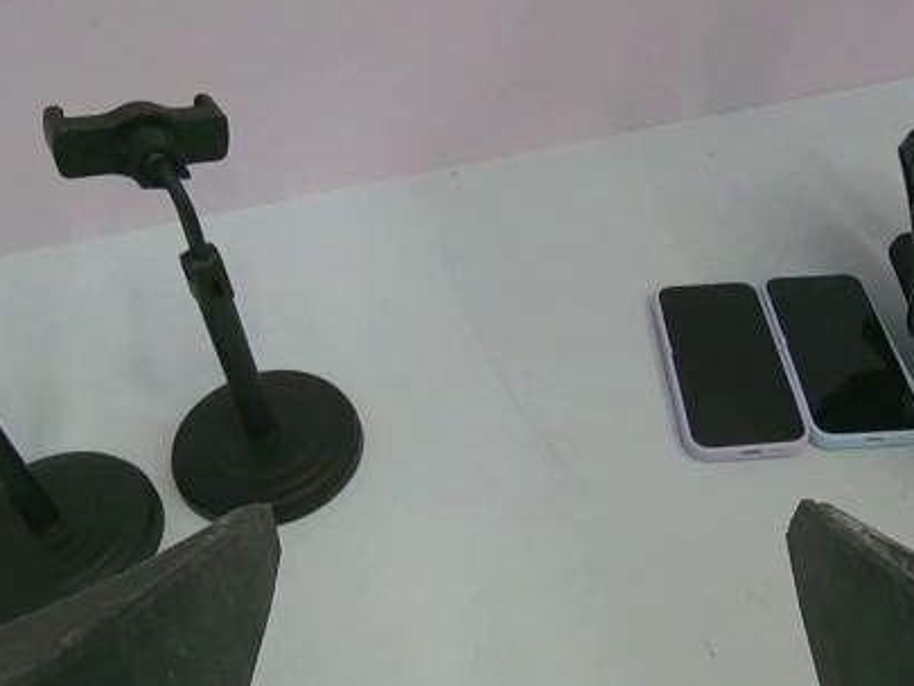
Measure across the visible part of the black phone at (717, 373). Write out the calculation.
True size: about 7.7 cm
Edges: (671, 384), (783, 359)
Size in the image = sqrt((783 - 671)^2 + (384 - 359)^2) = 115 px
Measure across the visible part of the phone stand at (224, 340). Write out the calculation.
True size: about 23.0 cm
Edges: (135, 102), (292, 518)
Size in the image = sqrt((292 - 135)^2 + (518 - 102)^2) = 445 px
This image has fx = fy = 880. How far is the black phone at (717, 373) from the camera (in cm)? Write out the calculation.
Depth = focal length * true size / size in the image = 880 * 7.7 / 115 = 58.9 cm
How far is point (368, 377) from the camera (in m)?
0.575
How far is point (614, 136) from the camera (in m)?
0.764
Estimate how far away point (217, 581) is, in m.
0.121
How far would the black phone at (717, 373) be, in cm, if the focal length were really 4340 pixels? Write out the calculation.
Depth = focal length * true size / size in the image = 4340 * 7.7 / 115 = 290.6 cm
